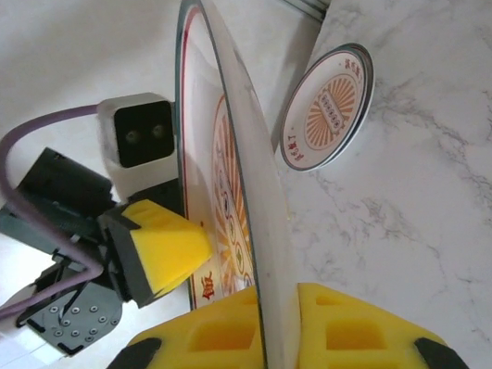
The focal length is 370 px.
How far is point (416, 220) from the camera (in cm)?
37.8
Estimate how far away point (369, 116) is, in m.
0.496
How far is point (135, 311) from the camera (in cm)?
72.0
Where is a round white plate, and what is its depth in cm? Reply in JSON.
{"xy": [326, 103], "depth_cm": 56.8}
